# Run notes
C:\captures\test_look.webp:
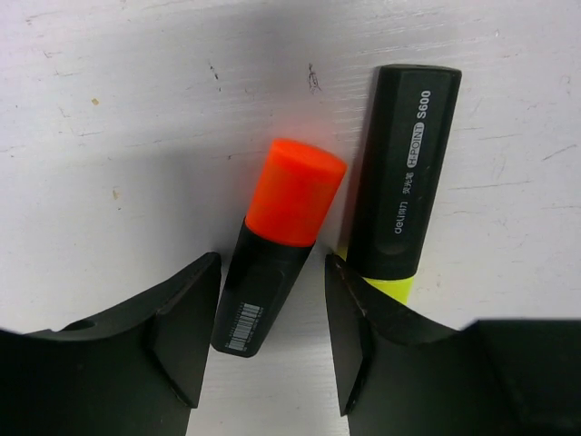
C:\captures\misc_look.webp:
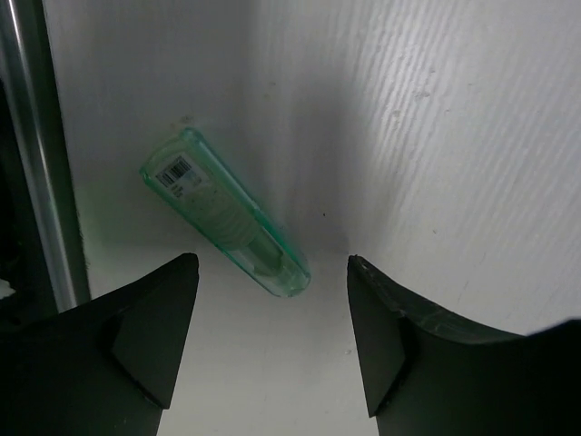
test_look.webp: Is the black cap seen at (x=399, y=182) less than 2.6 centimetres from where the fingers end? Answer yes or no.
no
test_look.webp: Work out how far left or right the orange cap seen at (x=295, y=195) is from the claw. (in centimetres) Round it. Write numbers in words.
right: one centimetre
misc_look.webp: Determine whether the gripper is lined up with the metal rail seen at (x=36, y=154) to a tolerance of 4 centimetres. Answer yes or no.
no
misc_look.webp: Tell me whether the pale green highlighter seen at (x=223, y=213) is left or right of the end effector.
left
